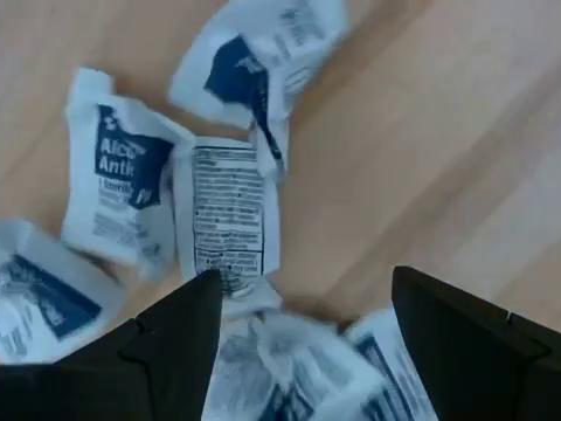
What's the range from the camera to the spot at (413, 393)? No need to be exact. 13cm.
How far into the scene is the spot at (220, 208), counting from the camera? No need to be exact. 10cm.
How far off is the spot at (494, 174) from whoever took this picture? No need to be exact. 11cm.
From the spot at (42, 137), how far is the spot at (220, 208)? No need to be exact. 5cm.
